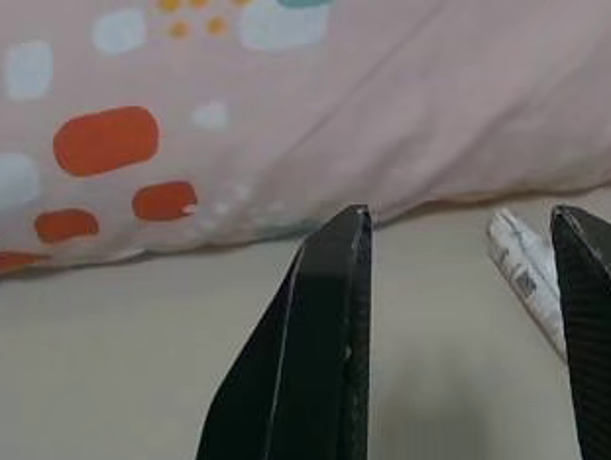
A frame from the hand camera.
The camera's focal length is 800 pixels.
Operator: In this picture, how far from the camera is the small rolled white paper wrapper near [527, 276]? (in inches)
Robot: The camera is 13.3in from the small rolled white paper wrapper near [527, 276].
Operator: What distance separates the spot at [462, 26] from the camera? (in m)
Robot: I'd say 0.308m.
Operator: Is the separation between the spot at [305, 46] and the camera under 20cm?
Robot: No.
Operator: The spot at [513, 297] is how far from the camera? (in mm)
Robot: About 351mm from the camera.
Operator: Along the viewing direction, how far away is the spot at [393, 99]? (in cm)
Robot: It's about 31.1cm away.
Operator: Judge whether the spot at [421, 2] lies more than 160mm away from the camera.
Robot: Yes.
